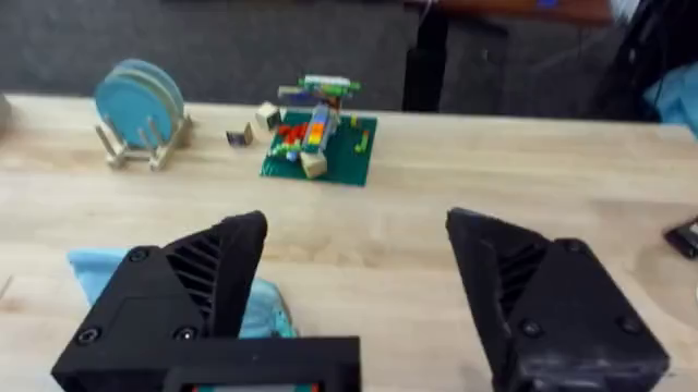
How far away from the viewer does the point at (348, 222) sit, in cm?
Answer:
53.7
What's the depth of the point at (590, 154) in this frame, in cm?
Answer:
62.1
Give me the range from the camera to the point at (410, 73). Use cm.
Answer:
155.0
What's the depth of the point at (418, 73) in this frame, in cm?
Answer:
154.1
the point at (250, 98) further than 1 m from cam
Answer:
yes
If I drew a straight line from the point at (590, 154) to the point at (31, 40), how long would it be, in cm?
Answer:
347.0
